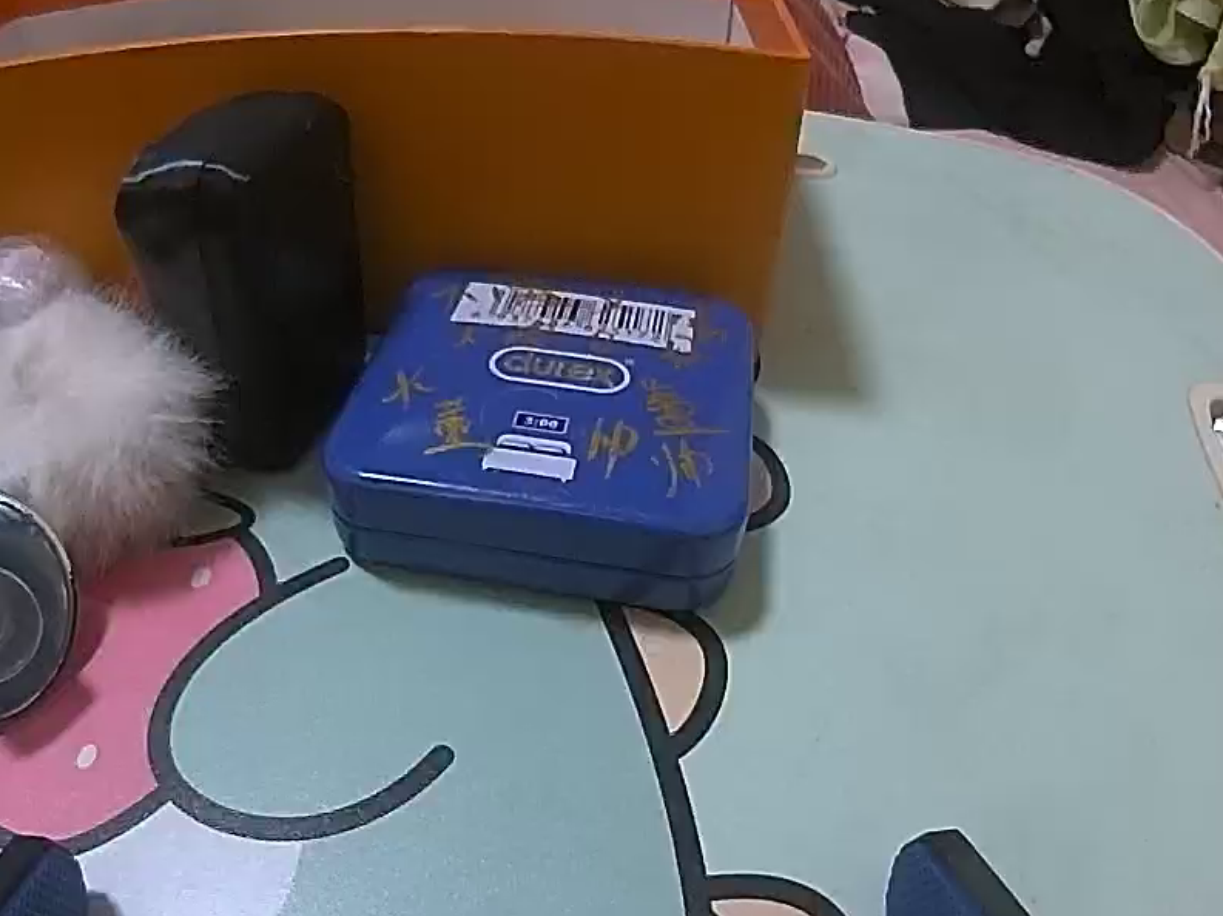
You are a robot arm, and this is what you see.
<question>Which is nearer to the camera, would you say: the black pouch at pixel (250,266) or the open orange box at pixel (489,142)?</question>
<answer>The black pouch.</answer>
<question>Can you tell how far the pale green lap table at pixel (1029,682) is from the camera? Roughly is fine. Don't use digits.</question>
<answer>One hundred thirty-six millimetres.</answer>
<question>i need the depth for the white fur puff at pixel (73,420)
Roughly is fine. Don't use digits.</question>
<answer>One hundred thirty-nine millimetres.</answer>
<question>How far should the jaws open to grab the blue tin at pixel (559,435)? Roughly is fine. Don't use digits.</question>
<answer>Sixty-five millimetres.</answer>
